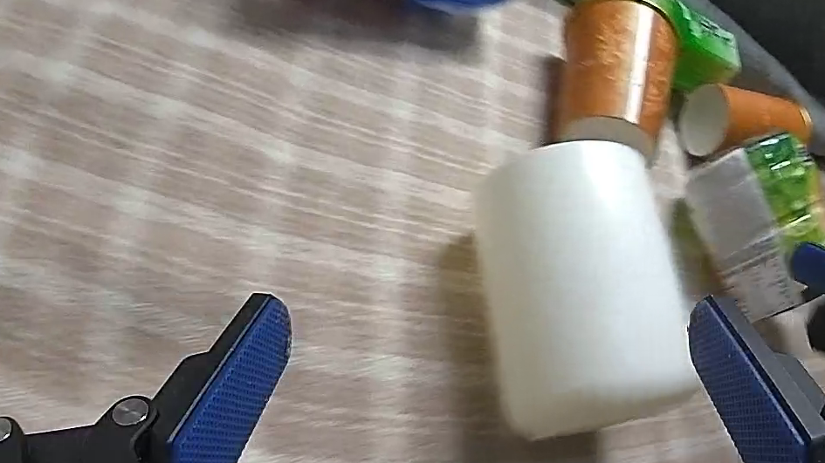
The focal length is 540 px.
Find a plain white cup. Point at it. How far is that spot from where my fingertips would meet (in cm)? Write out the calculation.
Where the fingertips would meet: pixel (489, 291), depth: about 13.1 cm
Plain white cup: pixel (585, 301), depth: about 16.0 cm
Ahead = object depth - fingertip depth = 16.0 - 13.1 = 2.9 cm
Right of the fingertips: about 3.0 cm
Down from the fingertips: about 1.1 cm
Straight-line distance = sqrt(ahead^2 + right^2 + down^2) = sqrt(2.9^2 + 3.0^2 + 1.1^2) = 4.3 cm
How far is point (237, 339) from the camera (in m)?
0.091
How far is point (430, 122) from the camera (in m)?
0.248
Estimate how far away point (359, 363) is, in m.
0.171
